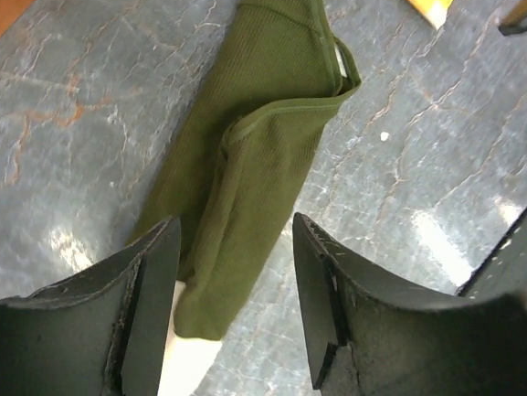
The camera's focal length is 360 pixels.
| the smooth olive cloth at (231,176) offset left or right of the fingertips (millimeters) | 3 left |
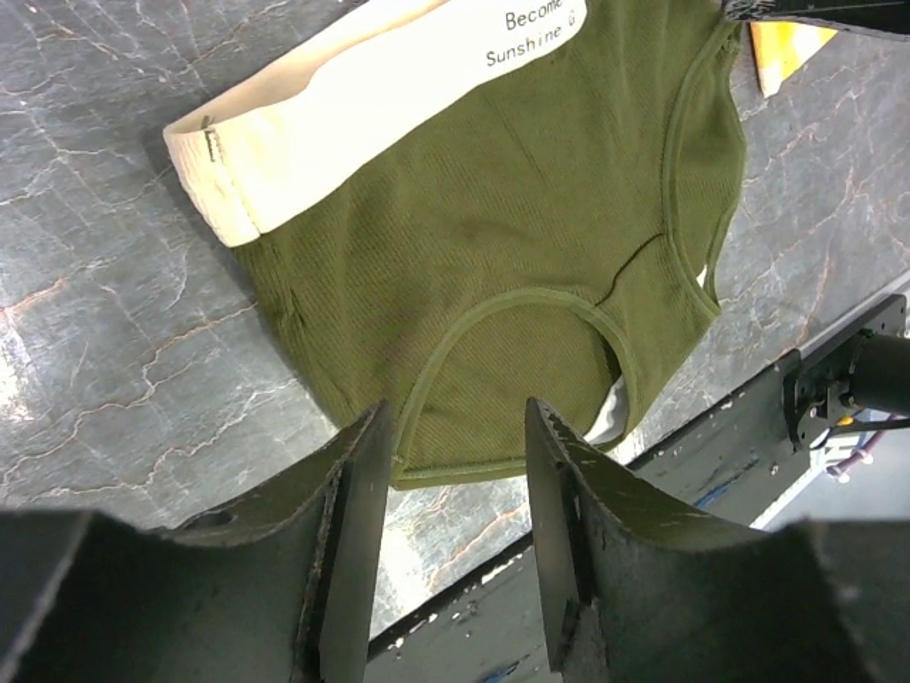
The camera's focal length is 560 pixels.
| the dark olive-green underwear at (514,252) offset left or right of the fingertips (millimeters) | 25 right |
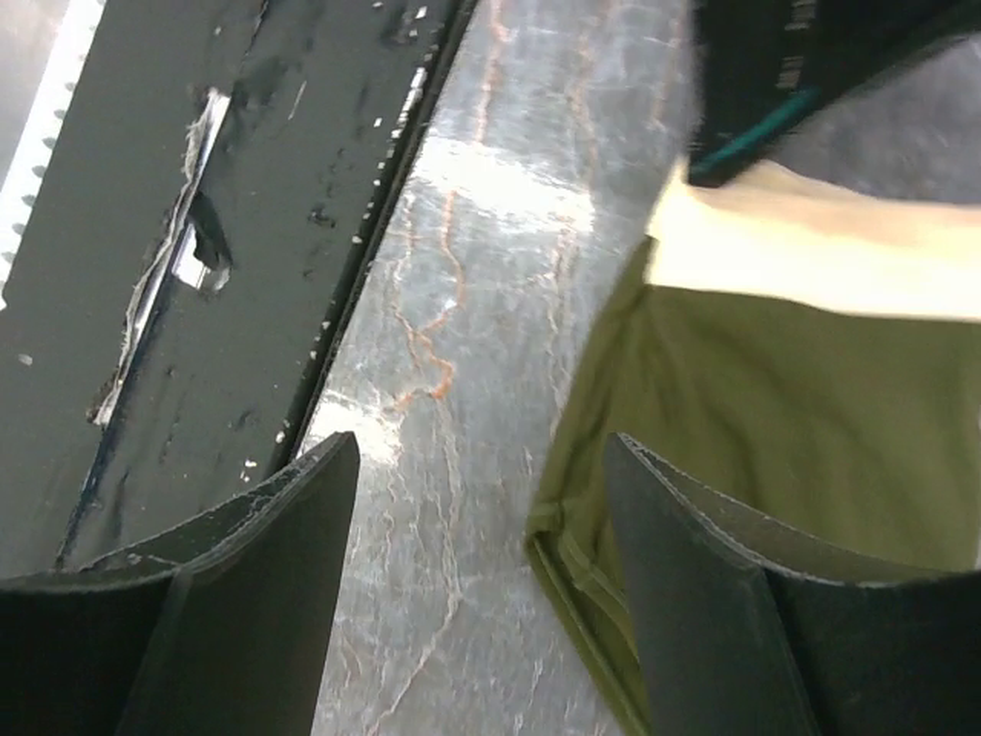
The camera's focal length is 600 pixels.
| the olive cloth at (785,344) offset left or right of the fingertips (millimeters) | 101 right |
